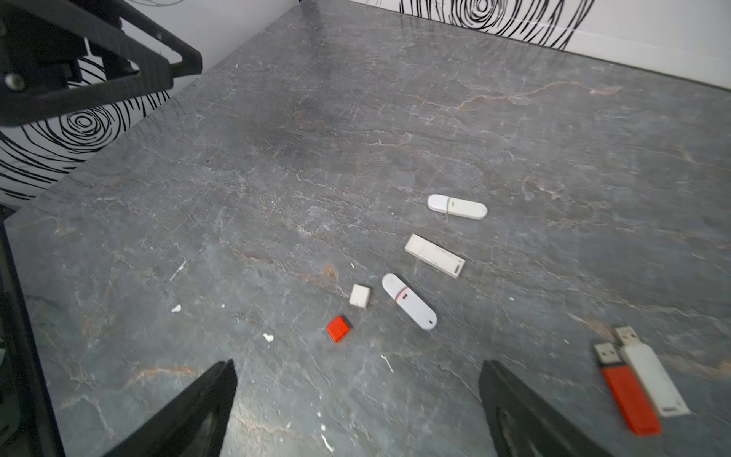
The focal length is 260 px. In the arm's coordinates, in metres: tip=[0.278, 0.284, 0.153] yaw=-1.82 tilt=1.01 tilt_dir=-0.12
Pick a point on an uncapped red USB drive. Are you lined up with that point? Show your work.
Uncapped red USB drive: at (628, 395)
Going straight down, the gripper lands at: (393, 383)
Error right in the picture ≈ 0.167 m
Error up in the picture ≈ -0.007 m
Picture right, in the arm's axes = (cos(yaw), sin(yaw)) = (cos(-1.82), sin(-1.82)) = (-0.247, -0.969)
Picture up, in the arm's axes = (-sin(yaw), cos(yaw)) = (0.969, -0.247)
Move = error right × picture right + error up × picture up = 0.167 × (-0.247, -0.969) + (-0.007) × (0.969, -0.247) = (-0.048, -0.160) m
Target = tip + move = (0.278, 0.284) + (-0.048, -0.160) = (0.230, 0.124) m
Distance to move = √((-0.048)² + (-0.160)²) = 0.167 m
Lined up (within 0.02 m)? 0.167 ≥ 0.02, so no
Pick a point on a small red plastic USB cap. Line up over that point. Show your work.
Small red plastic USB cap: at (337, 328)
Going straight down, the gripper lands at: (393, 383)
Error right in the picture ≈ -0.047 m
Error up in the picture ≈ 0.041 m
Picture right, in the arm's axes = (cos(yaw), sin(yaw)) = (cos(-1.82), sin(-1.82)) = (-0.247, -0.969)
Picture up, in the arm's axes = (-sin(yaw), cos(yaw)) = (0.969, -0.247)
Move = error right × picture right + error up × picture up = -0.047 × (-0.247, -0.969) + 0.041 × (0.969, -0.247) = (0.051, 0.035) m
Target = tip + move = (0.278, 0.284) + (0.051, 0.035) = (0.329, 0.319) m
Distance to move = √(0.051² + 0.035²) = 0.062 m
Lined up before moving (within 0.02 m)? 0.062 ≥ 0.02, so no
